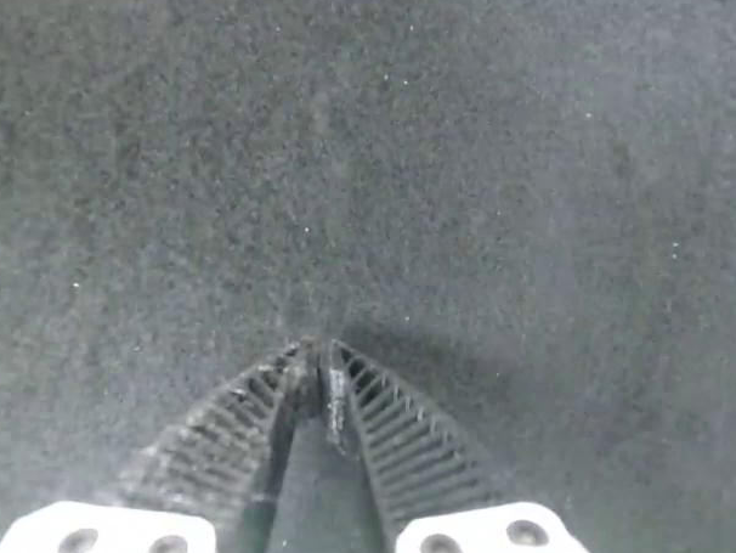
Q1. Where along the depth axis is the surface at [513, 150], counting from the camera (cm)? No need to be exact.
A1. 14 cm

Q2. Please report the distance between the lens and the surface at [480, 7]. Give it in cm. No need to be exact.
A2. 14 cm

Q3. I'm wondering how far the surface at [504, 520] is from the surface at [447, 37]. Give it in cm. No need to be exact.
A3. 12 cm

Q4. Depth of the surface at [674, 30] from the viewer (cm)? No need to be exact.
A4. 15 cm

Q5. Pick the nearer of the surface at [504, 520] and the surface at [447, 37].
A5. The surface at [504, 520]

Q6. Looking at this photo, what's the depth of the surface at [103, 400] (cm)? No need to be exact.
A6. 13 cm

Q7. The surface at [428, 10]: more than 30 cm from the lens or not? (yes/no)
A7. No

